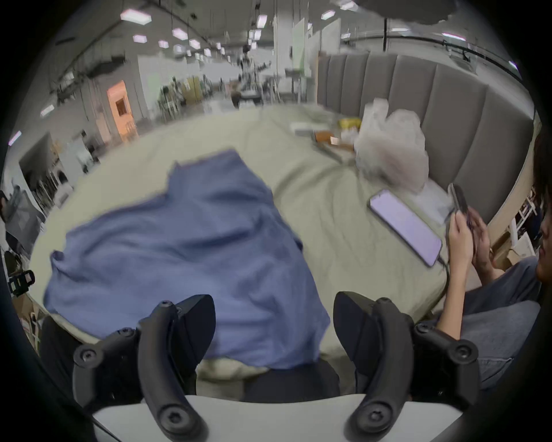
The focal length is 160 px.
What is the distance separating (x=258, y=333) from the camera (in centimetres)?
14.7

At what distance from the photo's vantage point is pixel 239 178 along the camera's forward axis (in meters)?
0.31

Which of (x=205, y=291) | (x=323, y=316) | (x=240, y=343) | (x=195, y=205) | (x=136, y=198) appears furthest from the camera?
(x=136, y=198)

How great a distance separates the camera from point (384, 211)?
0.25m

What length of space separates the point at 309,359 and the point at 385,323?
124mm

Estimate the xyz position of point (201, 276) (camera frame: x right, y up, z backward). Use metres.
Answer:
(-0.097, -0.072, -0.192)

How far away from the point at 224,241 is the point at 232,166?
19.5 cm

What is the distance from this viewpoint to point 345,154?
15.41 inches

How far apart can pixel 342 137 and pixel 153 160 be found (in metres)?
0.65

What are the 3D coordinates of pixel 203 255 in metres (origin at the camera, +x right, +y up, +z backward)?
(-0.102, -0.048, -0.214)

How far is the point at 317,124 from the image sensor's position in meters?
0.51

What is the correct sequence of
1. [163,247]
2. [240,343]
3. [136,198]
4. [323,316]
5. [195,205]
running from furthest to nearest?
[136,198] → [195,205] → [163,247] → [323,316] → [240,343]

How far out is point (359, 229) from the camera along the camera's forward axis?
0.24 m

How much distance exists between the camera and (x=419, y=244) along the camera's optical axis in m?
0.21

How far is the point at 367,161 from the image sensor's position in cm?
31.5

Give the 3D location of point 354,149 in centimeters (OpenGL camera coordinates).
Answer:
(22.2, 20.3, -39.9)

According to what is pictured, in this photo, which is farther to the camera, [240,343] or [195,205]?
[195,205]

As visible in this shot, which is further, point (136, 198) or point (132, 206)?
point (136, 198)

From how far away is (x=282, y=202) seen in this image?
27.7 centimetres

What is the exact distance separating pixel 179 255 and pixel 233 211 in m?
0.11

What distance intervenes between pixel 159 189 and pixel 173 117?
18.042 ft

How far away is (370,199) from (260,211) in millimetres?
205

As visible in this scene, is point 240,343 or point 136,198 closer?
point 240,343
